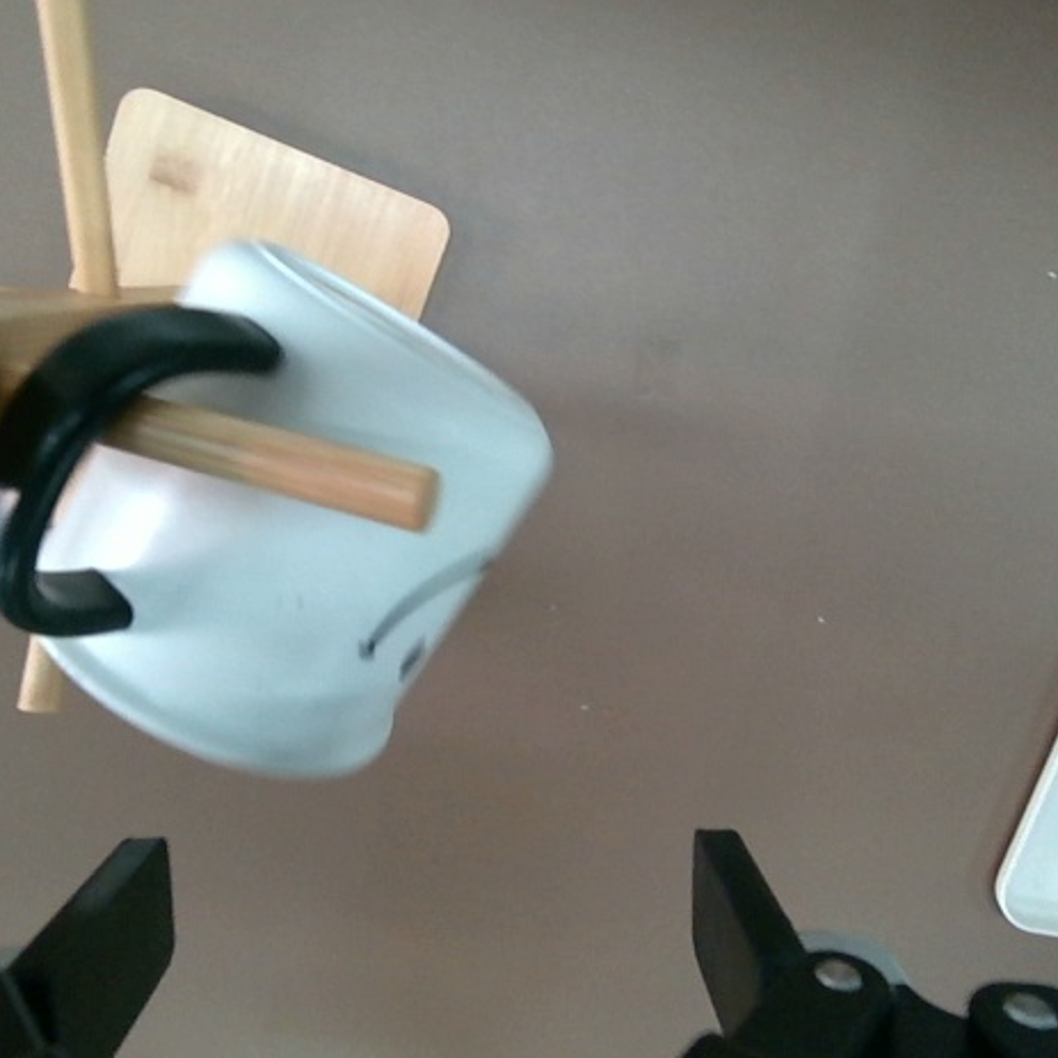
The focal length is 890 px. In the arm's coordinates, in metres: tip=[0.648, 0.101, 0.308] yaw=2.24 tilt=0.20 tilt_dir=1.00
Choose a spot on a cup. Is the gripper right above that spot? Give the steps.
Cup: at (282, 590)
Going straight down, the gripper lands at: (434, 476)
Error right in the image ≈ -0.026 m
Error up in the image ≈ 0.049 m (measured parallel to the ground, though from here the point appears below the landing spot)
Image right, in the arm's axes = (cos(yaw), sin(yaw)) = (cos(2.24), sin(2.24)) = (-0.620, 0.784)
Image up, in the arm's axes = (-sin(yaw), cos(yaw)) = (-0.784, -0.620)
Move = error right * image right + error up * image up = -0.026 * (-0.620, 0.784) + 0.049 * (-0.784, -0.620) = (-0.022, -0.051) m
Goal = tip + move = (0.648, 0.101) + (-0.022, -0.051) = (0.626, 0.050) m
Length of the move = sqrt((-0.022)^2 + (-0.051)^2) = 0.056 m
Lined up (within 0.02 m)? 0.056 >= 0.02, so no
